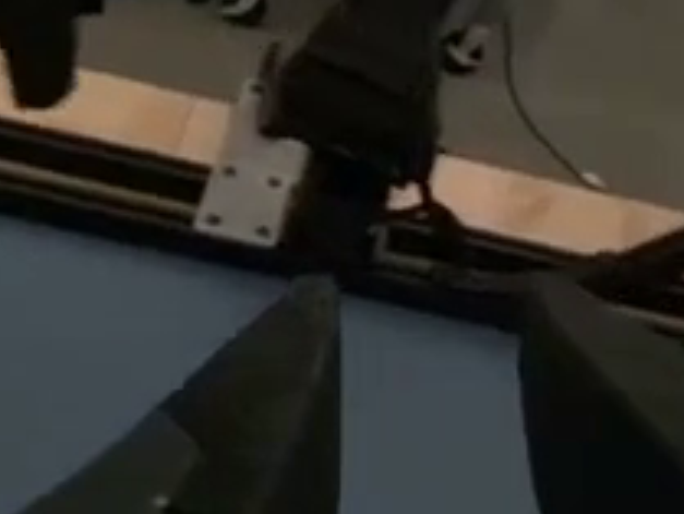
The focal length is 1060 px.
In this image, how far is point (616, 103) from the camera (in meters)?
2.795

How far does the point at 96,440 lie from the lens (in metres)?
0.526

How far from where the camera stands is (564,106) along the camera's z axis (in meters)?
2.721

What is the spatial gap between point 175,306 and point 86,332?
5.4 centimetres

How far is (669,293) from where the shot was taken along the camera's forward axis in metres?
0.685

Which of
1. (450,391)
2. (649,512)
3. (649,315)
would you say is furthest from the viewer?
(649,315)

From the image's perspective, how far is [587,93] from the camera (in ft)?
9.243

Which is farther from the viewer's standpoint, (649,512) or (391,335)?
(391,335)

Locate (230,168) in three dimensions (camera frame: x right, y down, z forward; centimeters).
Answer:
(-7.2, -5.8, 68.8)

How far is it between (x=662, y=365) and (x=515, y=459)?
505 millimetres

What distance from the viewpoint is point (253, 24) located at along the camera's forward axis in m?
2.723

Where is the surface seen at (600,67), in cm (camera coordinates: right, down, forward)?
(72.7, -53.6, 294.2)

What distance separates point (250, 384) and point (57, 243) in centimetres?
56.9

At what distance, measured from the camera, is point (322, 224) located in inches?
24.90

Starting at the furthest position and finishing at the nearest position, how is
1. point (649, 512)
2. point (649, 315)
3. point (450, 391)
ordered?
point (649, 315)
point (450, 391)
point (649, 512)

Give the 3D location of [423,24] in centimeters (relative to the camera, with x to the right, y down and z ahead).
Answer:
(4.4, -12.6, 56.2)

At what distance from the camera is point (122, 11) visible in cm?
263.1

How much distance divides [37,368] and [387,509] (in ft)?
0.627

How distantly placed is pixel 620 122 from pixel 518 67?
0.318 m

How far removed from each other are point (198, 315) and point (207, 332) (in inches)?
0.51

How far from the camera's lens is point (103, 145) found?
2.251ft

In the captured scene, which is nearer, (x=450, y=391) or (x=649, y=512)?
(x=649, y=512)
